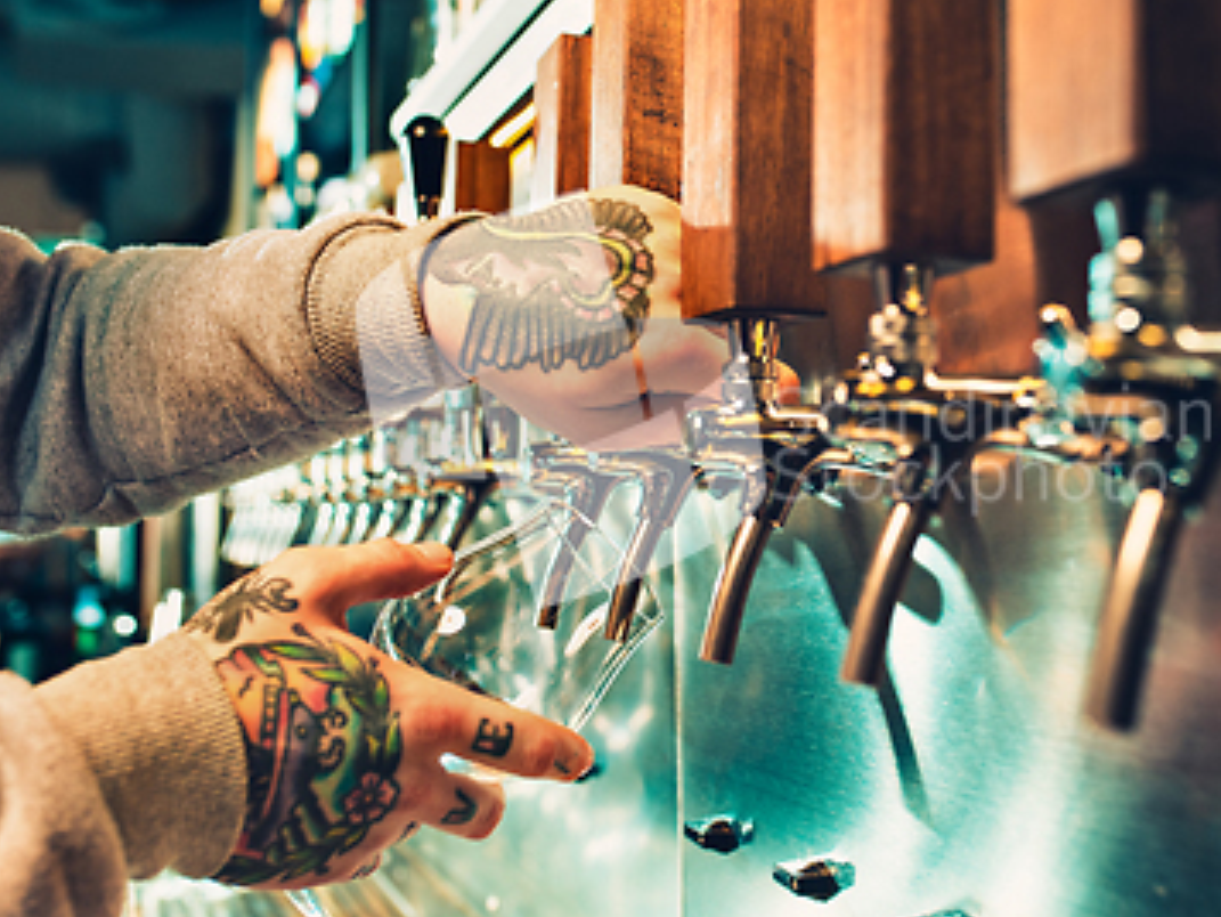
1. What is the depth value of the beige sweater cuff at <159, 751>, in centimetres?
50.2 cm
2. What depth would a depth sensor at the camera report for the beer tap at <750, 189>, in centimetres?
55.4 cm
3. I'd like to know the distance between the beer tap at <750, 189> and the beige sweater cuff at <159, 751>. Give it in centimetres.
28.8 cm
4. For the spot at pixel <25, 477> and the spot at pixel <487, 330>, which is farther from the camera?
The spot at pixel <25, 477>
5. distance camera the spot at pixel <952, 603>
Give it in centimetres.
63.3 cm
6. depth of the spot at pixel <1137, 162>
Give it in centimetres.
38.1 cm
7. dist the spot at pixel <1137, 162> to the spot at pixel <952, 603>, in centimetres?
29.3 cm
